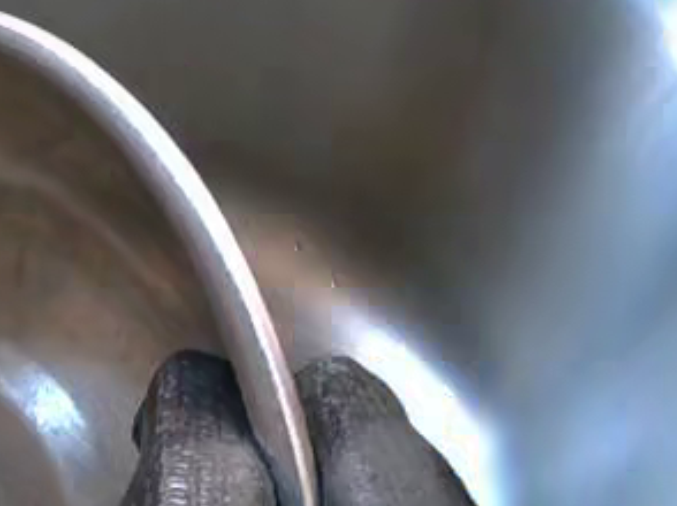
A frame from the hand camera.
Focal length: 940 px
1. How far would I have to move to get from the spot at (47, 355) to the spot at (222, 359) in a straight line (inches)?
roughly 2.3 inches
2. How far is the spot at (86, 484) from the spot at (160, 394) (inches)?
roughly 2.0 inches
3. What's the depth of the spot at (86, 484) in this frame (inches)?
roughly 4.9 inches
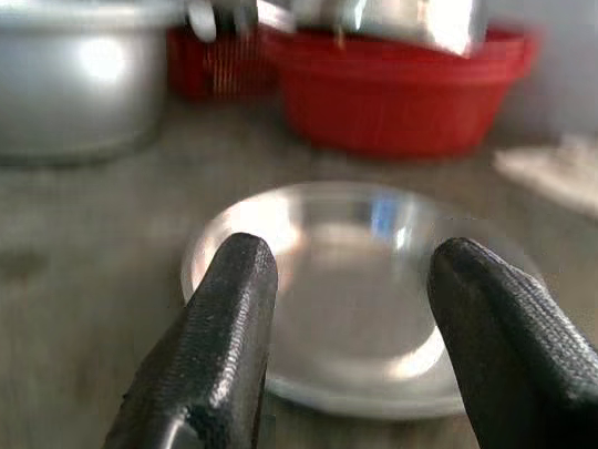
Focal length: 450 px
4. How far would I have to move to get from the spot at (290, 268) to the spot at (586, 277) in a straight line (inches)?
roughly 7.2 inches
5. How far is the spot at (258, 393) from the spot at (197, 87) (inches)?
roughly 21.6 inches
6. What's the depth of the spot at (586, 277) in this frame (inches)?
roughly 10.7 inches
